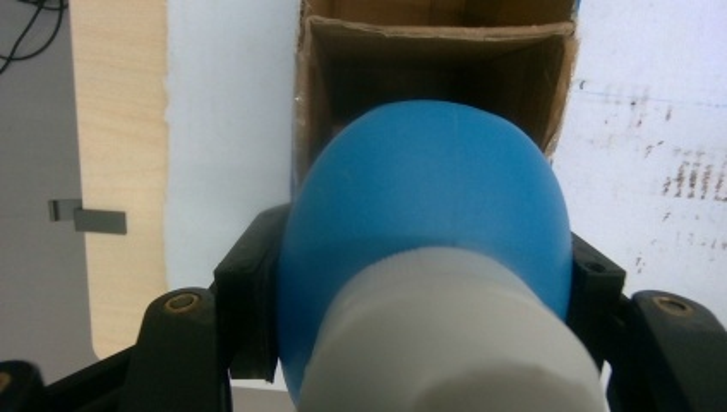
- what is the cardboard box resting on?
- the cardboard box is on a white surface.
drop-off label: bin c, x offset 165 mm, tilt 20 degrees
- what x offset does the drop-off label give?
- 165 mm
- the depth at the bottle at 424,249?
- About 67 millimetres
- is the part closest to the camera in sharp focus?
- no, the pale part closest to the camera looks soft and blurry.
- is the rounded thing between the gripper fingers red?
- no, it's blue
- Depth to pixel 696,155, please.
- About 309 millimetres
